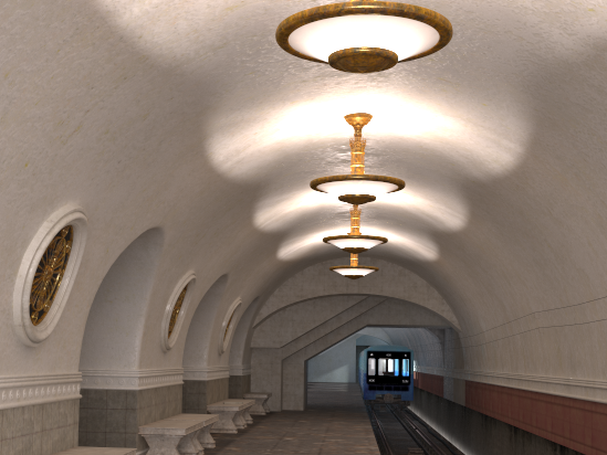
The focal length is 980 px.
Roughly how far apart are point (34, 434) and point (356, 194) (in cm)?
414

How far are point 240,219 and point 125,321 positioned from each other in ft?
8.87

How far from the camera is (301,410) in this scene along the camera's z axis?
1056 inches

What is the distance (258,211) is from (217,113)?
5.50 metres

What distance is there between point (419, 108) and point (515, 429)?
31.8 ft

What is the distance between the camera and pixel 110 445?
12080 millimetres

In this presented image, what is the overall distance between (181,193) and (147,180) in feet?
4.50

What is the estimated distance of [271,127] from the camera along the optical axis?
34.2 feet

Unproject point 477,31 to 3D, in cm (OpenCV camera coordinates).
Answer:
(130, -147, 758)

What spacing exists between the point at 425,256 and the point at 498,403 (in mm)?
3435

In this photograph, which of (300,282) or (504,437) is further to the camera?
(300,282)

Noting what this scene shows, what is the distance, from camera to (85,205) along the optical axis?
827 centimetres

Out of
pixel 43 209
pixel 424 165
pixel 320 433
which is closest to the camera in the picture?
pixel 43 209

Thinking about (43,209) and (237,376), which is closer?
(43,209)

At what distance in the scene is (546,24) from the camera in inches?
275

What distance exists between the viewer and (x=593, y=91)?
7589 millimetres

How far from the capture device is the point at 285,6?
7187 mm

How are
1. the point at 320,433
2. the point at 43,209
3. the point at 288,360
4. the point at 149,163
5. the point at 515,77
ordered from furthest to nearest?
the point at 288,360 → the point at 320,433 → the point at 149,163 → the point at 515,77 → the point at 43,209

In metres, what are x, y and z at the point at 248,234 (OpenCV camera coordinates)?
(-0.89, 0.12, 15.67)

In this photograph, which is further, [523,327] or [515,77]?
[523,327]

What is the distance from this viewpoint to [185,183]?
10499 mm

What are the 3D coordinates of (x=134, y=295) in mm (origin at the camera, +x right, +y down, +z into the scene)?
(-2119, 850, 12154)

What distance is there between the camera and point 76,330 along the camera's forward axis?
9.30 m
